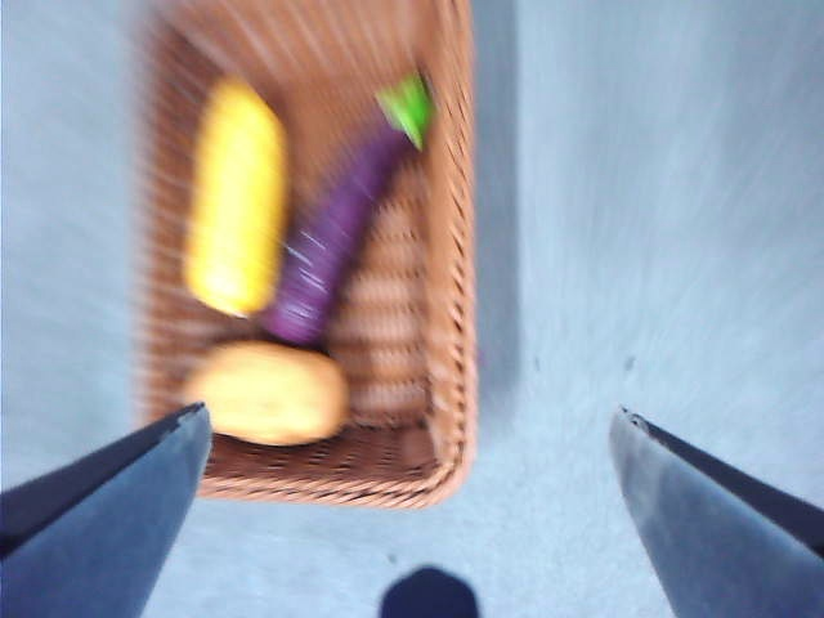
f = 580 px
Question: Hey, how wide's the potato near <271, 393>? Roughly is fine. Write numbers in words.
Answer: five centimetres

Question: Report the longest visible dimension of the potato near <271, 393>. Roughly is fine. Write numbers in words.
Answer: nine centimetres

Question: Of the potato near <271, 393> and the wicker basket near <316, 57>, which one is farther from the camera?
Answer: the wicker basket

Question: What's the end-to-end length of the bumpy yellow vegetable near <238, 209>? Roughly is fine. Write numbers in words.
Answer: thirteen centimetres

